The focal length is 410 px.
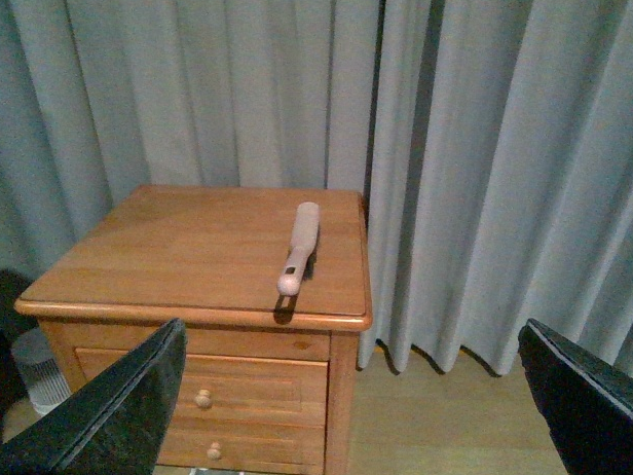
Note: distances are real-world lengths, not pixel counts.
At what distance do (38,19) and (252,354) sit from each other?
659 millimetres

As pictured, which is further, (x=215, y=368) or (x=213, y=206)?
(x=213, y=206)

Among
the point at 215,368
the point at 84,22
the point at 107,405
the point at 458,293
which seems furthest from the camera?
the point at 458,293

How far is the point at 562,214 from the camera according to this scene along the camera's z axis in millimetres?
837

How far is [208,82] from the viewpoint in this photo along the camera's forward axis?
2.568 ft

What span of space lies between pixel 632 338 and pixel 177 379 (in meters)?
1.30

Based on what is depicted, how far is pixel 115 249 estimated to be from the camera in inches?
25.47

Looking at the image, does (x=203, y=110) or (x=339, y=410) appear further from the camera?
(x=203, y=110)

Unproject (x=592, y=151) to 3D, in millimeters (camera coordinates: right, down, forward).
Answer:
(524, -163, 771)

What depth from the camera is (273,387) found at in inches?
23.61

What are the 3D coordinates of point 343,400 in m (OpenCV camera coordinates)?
(0.041, 0.245, 0.610)

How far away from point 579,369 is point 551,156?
83.6 centimetres

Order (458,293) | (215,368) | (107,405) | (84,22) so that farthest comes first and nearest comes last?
(458,293) > (84,22) > (215,368) > (107,405)

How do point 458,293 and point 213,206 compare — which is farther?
point 458,293

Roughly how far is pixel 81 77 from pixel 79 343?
505 millimetres

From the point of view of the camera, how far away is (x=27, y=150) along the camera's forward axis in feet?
2.62

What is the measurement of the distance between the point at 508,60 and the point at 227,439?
0.80 m

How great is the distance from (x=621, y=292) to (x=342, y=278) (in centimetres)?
77.7

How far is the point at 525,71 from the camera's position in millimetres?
680

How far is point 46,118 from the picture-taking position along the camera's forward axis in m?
0.76

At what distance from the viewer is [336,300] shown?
1.789 ft

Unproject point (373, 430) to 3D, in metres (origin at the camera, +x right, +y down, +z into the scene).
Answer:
(0.132, 0.446, 0.938)

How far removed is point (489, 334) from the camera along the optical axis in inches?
42.12
